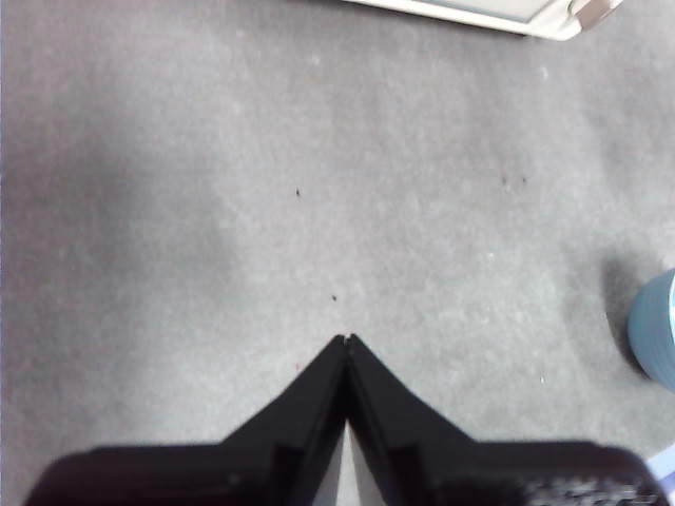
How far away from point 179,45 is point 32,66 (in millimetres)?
84

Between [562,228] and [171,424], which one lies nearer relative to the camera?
[171,424]

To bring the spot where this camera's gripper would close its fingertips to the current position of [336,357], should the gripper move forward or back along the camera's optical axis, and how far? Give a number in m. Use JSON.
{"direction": "back", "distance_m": 0.020}

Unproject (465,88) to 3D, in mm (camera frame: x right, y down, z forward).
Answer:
(103, -143, 414)

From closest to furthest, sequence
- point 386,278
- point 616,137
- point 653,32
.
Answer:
point 386,278 < point 616,137 < point 653,32

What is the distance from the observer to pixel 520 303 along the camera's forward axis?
38.3cm

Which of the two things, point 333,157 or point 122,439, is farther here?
point 333,157

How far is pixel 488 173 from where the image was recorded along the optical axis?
402 millimetres

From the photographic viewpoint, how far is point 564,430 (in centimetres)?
37.0

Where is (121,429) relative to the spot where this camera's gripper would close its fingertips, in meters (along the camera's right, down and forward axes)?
(-0.110, 0.060, 0.105)

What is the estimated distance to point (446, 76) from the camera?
407mm

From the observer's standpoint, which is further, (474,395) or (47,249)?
(474,395)

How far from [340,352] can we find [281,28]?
0.293 meters

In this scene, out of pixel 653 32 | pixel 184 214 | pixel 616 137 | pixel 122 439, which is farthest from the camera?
pixel 653 32

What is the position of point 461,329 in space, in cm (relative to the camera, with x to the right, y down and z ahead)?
(8.5, 5.5, 35.0)

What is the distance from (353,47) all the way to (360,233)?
0.148 meters

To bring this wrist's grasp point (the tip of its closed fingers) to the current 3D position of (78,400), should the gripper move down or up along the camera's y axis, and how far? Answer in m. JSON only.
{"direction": "down", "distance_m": 0.044}

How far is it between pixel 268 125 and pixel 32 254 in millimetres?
156

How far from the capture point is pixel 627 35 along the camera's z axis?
0.562 metres

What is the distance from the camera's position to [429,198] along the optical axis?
14.40 inches

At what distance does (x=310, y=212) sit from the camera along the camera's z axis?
316mm

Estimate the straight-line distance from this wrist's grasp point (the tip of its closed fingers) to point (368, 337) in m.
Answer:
0.183

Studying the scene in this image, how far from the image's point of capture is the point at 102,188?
0.261 metres

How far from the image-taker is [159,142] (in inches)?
11.08

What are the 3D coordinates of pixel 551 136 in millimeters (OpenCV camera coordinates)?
(193, -110, 452)

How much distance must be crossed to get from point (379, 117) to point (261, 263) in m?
0.151

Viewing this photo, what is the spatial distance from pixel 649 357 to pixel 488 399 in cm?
15.4
